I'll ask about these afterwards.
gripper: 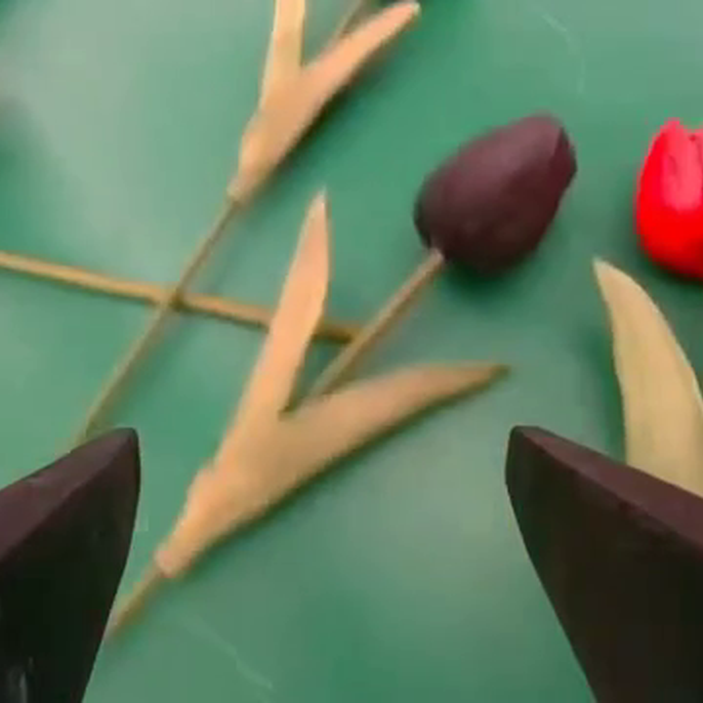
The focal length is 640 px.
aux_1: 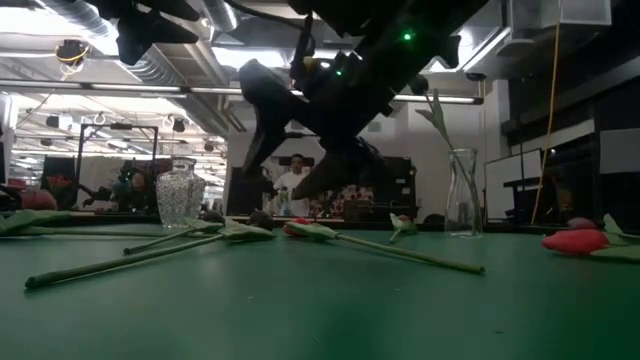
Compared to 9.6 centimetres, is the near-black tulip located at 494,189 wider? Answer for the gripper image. nope
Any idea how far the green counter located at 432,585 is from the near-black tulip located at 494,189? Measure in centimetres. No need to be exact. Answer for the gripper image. Around 10 centimetres.
